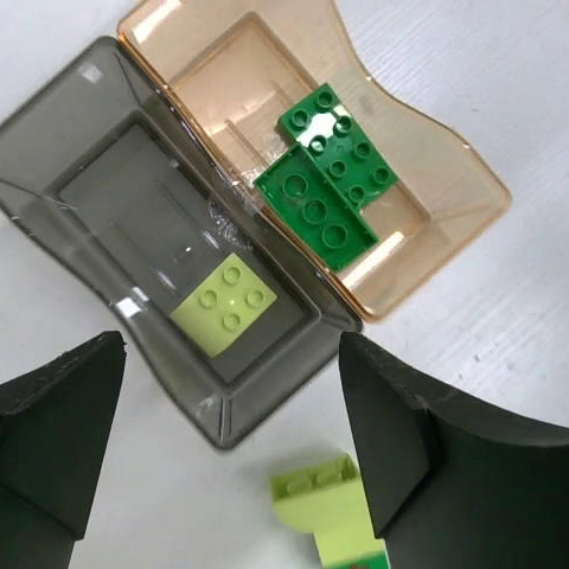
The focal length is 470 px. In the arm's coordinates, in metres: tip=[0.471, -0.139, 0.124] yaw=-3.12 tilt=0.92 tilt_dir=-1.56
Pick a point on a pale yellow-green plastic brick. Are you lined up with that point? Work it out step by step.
Pale yellow-green plastic brick: pixel (234, 296)
Spot straight below the gripper: (234, 329)
Offset right in the image ≈ 0.000 m
Offset up in the image ≈ 0.017 m
Image right, in the arm's axes = (cos(yaw), sin(yaw)) = (cos(-3.12), sin(-3.12)) = (-1.000, -0.022)
Image up, in the arm's axes = (-sin(yaw), cos(yaw)) = (0.022, -1.000)
Move = offset right · image right + offset up · image up = 0.000 · (-1.000, -0.022) + 0.017 · (0.022, -1.000) = (0.000, -0.017) m
Target = tip + move = (0.471, -0.139) + (0.000, -0.017) = (0.471, -0.156) m
Length of the move = √(0.000² + (-0.017)²) = 0.017 m
Lined up (within 0.02 m)? 0.017 < 0.02, so yes
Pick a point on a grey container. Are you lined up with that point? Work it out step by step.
Grey container: pixel (96, 168)
Spot straight below the gripper: (234, 329)
Offset right in the image ≈ -0.073 m
Offset up in the image ≈ 0.087 m
Image right, in the arm's axes = (cos(yaw), sin(yaw)) = (cos(-3.12), sin(-3.12)) = (-1.000, -0.022)
Image up, in the arm's axes = (-sin(yaw), cos(yaw)) = (0.022, -1.000)
Move = offset right · image right + offset up · image up = -0.073 · (-1.000, -0.022) + 0.087 · (0.022, -1.000) = (0.075, -0.085) m
Target = tip + move = (0.471, -0.139) + (0.075, -0.085) = (0.546, -0.224) m
Length of the move = √(0.075² + (-0.085)²) = 0.113 m
Lined up (within 0.02 m)? 0.113 ≥ 0.02, so no
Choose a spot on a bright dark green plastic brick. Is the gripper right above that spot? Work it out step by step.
Bright dark green plastic brick: pixel (294, 184)
Spot straight below the gripper: (234, 329)
Offset right in the image ≈ 0.032 m
Offset up in the image ≈ 0.073 m
Image right, in the arm's axes = (cos(yaw), sin(yaw)) = (cos(-3.12), sin(-3.12)) = (-1.000, -0.022)
Image up, in the arm's axes = (-sin(yaw), cos(yaw)) = (0.022, -1.000)
Move = offset right · image right + offset up · image up = 0.032 · (-1.000, -0.022) + 0.073 · (0.022, -1.000) = (-0.030, -0.074) m
Target = tip + move = (0.471, -0.139) + (-0.030, -0.074) = (0.441, -0.213) m
Length of the move = √((-0.030)² + (-0.074)²) = 0.080 m
Lined up (within 0.02 m)? 0.080 ≥ 0.02, so no
